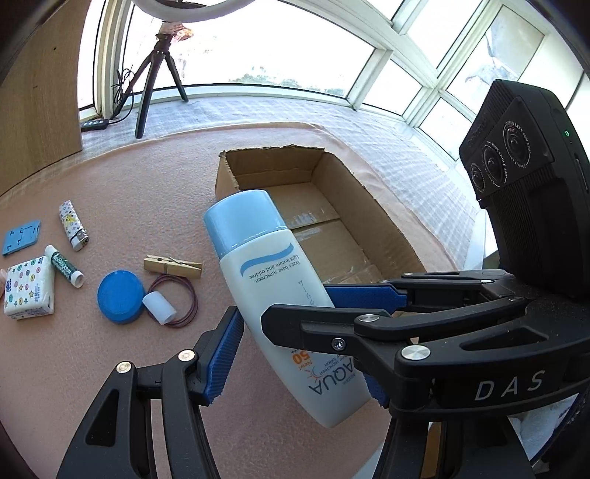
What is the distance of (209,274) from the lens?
0.699ft

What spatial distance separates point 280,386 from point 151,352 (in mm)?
118

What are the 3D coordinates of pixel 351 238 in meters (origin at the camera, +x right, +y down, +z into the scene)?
(0.076, -0.018, 0.311)

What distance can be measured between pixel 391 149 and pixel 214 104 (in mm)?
566

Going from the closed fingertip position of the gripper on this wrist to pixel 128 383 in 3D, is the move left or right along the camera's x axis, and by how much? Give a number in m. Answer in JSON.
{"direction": "left", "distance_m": 0.057}

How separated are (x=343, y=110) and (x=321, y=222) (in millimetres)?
682

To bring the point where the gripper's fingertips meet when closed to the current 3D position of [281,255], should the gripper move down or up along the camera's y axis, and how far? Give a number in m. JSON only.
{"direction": "up", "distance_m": 0.033}

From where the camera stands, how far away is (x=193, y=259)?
214 mm

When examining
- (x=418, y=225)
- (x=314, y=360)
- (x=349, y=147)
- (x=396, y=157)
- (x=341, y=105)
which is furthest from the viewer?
(x=341, y=105)

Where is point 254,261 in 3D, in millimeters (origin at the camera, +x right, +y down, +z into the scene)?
(-20, 5, 107)

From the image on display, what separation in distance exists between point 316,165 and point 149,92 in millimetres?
321

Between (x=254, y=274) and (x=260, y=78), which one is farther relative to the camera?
(x=260, y=78)

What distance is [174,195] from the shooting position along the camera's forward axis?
247 millimetres

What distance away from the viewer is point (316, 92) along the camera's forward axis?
699 millimetres

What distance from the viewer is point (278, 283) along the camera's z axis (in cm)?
10.7

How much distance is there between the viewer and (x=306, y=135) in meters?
0.461

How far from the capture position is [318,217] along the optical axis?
30.5cm

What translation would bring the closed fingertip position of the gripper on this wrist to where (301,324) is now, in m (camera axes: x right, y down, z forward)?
(0.002, -0.006, -0.045)

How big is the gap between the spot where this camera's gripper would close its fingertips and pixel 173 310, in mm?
114

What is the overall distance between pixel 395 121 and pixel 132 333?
57.01 inches

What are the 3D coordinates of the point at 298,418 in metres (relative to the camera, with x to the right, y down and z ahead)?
(0.001, 0.149, 0.164)

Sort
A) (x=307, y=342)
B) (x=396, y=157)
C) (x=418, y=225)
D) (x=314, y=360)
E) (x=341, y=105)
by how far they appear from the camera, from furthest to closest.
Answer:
(x=341, y=105)
(x=396, y=157)
(x=418, y=225)
(x=314, y=360)
(x=307, y=342)

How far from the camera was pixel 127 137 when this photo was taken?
0.902 ft

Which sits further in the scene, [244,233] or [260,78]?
[260,78]

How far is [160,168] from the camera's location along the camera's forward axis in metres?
0.262

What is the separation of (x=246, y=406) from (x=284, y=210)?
22.8cm

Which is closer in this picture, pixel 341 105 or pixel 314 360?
pixel 314 360
